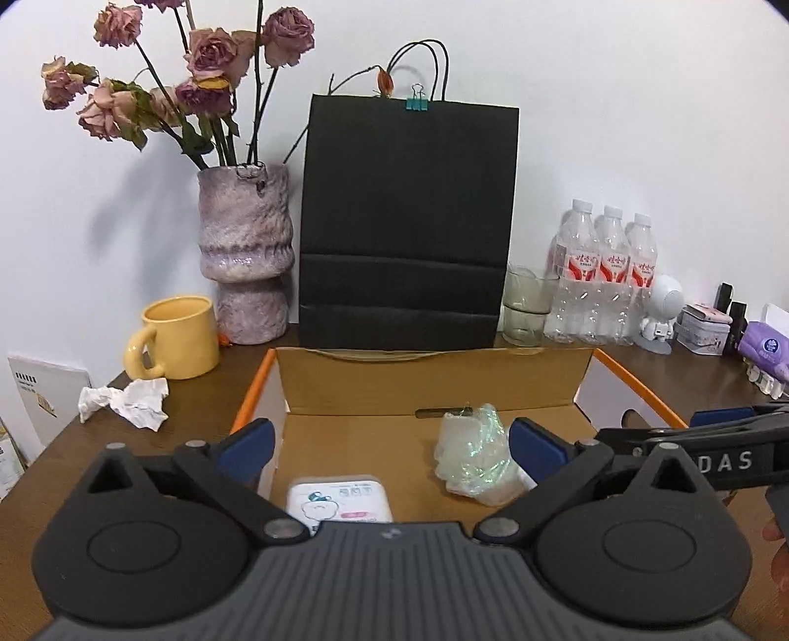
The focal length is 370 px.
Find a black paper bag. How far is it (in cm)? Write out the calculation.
Location: (407, 203)
Edges: (301, 220), (510, 231)
Apparent size = sqrt((510 - 301)^2 + (231 - 220)^2) = 209 px
Physical size: about 25.1 cm
Depth = focal length * physical size / apparent size = 370 * 25.1 / 209 = 44.4 cm
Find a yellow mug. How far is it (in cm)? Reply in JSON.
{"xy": [179, 332], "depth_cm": 36.7}
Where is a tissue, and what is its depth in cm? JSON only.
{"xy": [138, 404], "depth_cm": 30.9}
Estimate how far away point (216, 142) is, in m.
0.365
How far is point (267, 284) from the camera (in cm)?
47.1
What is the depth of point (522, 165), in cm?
49.7
